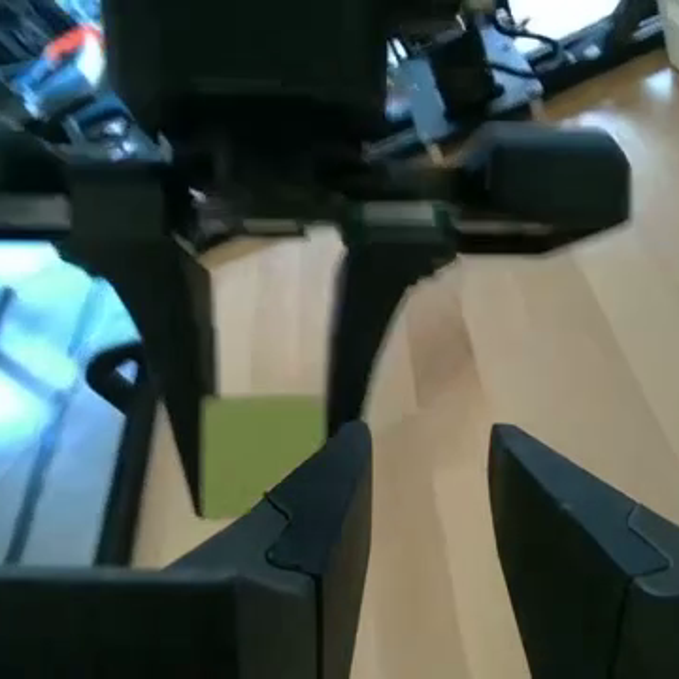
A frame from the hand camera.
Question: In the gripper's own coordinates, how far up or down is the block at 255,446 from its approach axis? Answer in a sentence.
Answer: For the arm to point straight at the block at 255,446, its up/down shift in the gripper's own frame is 2.3 centimetres down.

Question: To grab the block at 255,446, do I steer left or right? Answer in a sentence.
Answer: To line up with the block at 255,446, the gripper must shift left.

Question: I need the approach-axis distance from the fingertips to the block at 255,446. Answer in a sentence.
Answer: The remaining forward travel before the fingers are even with the block at 255,446 is 4.3 centimetres.

